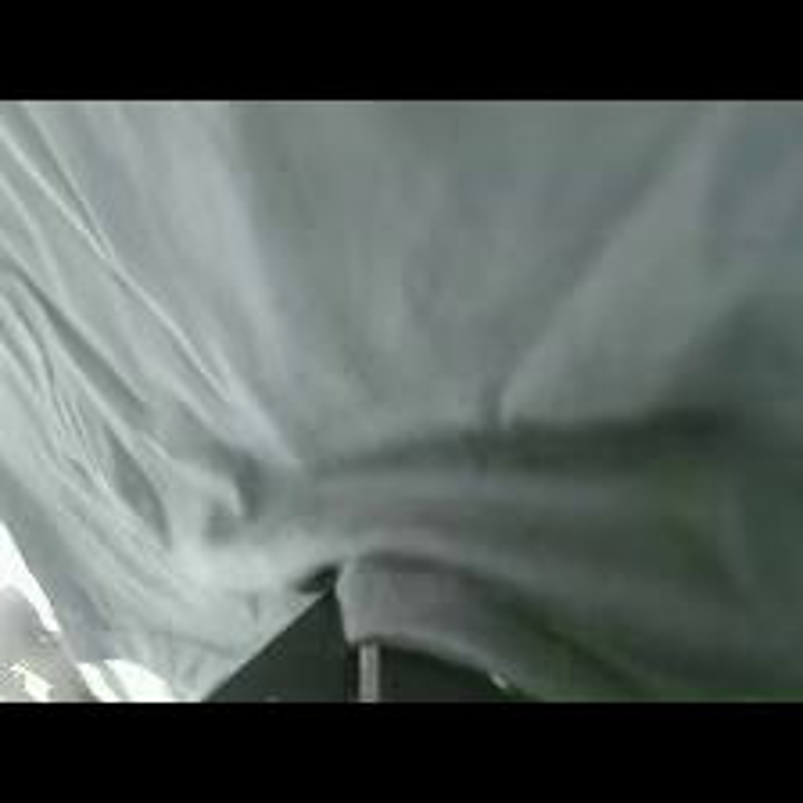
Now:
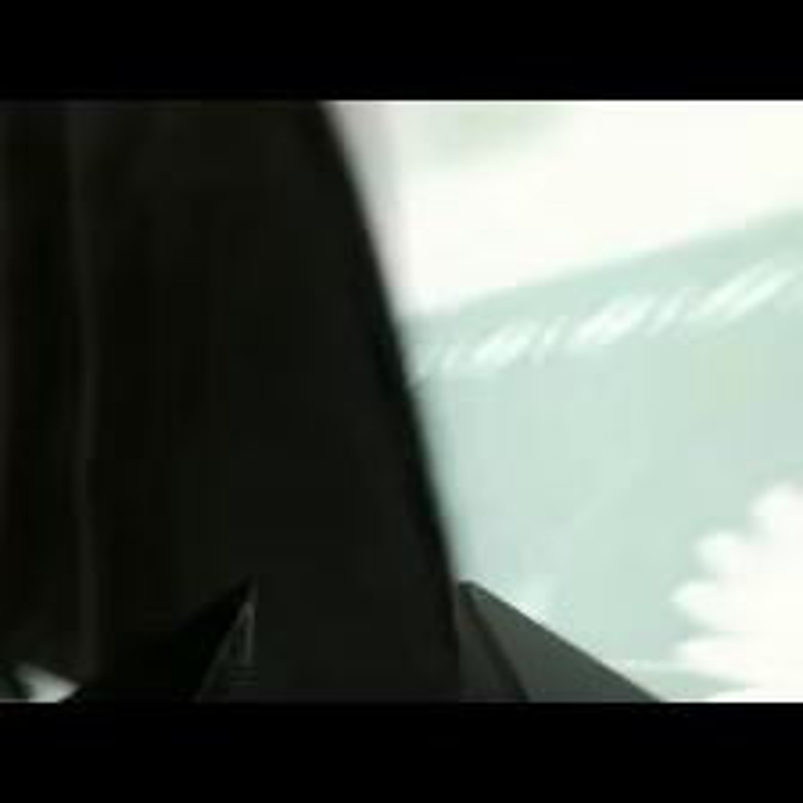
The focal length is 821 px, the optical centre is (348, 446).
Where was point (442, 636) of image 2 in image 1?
out of view
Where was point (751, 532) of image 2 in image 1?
out of view
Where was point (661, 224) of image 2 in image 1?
out of view
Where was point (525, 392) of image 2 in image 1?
out of view
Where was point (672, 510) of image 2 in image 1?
out of view
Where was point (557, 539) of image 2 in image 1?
out of view
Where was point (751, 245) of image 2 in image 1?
out of view
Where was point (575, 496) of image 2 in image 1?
out of view
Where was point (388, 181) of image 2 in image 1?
out of view
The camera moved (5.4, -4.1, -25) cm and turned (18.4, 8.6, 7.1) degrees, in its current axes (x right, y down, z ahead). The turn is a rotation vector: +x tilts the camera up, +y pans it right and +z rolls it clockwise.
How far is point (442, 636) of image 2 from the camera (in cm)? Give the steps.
In image 1: out of view, so can't triangulate
Depth by eye ~ 30.3 cm
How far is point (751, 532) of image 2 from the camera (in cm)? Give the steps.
In image 1: out of view, so can't triangulate
Depth by eye ~ 23.8 cm
